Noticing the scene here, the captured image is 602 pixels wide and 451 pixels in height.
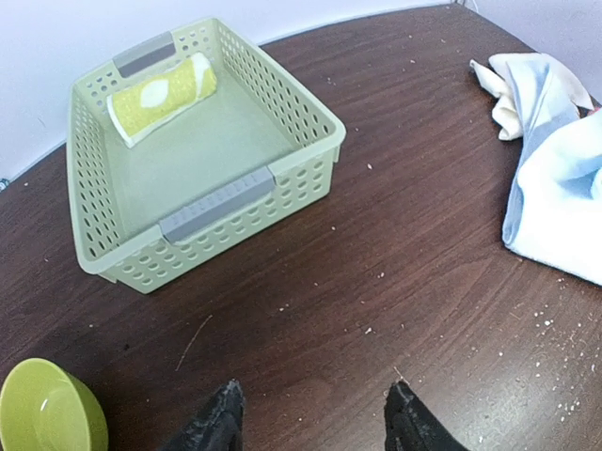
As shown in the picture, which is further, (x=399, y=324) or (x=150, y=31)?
(x=150, y=31)

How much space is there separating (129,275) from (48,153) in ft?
1.122

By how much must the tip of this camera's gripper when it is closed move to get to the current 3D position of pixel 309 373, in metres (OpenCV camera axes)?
(-0.001, 0.050, 0.126)

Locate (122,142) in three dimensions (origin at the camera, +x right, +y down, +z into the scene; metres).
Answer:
(-0.229, -0.114, 0.332)

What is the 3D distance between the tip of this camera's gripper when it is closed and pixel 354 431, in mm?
142

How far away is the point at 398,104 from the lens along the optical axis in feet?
1.147

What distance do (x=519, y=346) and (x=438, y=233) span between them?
0.126m

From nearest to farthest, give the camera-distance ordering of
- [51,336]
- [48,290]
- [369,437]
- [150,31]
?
1. [369,437]
2. [51,336]
3. [48,290]
4. [150,31]

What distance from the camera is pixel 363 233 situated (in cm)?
27.2

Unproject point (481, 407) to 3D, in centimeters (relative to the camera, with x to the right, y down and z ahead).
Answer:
(13.6, 13.6, 19.9)

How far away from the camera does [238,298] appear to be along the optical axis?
0.248 metres

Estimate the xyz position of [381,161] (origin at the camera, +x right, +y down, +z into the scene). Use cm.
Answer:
(7.3, -7.5, 30.8)

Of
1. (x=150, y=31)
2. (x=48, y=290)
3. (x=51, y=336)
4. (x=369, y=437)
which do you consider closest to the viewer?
(x=369, y=437)

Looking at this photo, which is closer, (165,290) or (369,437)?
(369,437)

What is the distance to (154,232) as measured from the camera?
181mm

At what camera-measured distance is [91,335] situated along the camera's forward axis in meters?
0.231

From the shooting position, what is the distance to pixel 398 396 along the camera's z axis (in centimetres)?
8.0

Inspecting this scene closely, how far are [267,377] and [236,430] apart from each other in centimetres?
14.1

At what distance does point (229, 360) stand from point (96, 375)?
5.06 inches

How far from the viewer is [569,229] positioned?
9.42 inches

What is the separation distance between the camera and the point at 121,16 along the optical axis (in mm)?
297

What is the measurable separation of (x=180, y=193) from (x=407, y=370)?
26.1cm

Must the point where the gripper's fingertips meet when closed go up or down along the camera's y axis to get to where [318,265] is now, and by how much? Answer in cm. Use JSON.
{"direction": "up", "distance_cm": 2.8}

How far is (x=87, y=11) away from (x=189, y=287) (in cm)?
37.5

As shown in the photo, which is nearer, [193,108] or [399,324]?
[399,324]

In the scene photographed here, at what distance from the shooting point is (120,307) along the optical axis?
24.4 centimetres

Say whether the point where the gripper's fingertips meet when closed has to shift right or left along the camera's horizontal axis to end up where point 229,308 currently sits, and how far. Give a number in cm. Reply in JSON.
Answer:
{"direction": "left", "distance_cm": 6.6}
